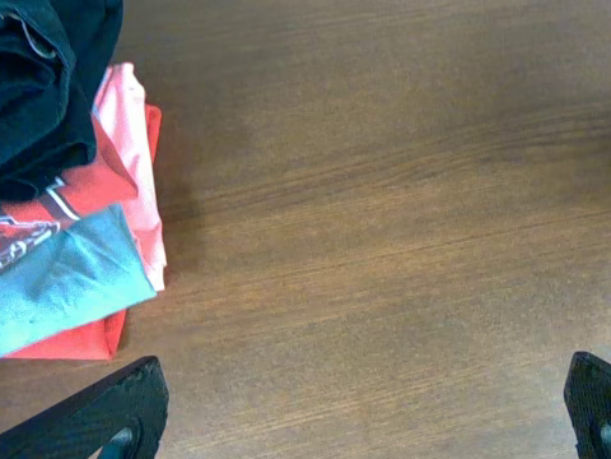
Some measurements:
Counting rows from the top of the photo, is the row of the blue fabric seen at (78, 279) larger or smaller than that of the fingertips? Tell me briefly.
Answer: The row number is smaller for the blue fabric seen at (78, 279).
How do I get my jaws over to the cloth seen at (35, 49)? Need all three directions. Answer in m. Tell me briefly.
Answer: 0.168 m left, 0.063 m up and 0.155 m forward, gripper frame.
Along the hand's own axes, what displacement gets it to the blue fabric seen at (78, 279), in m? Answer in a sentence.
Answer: Using the gripper's own axes, the move from the fingertips to the blue fabric seen at (78, 279) is 0.195 m left, 0.079 m down and 0.161 m forward.
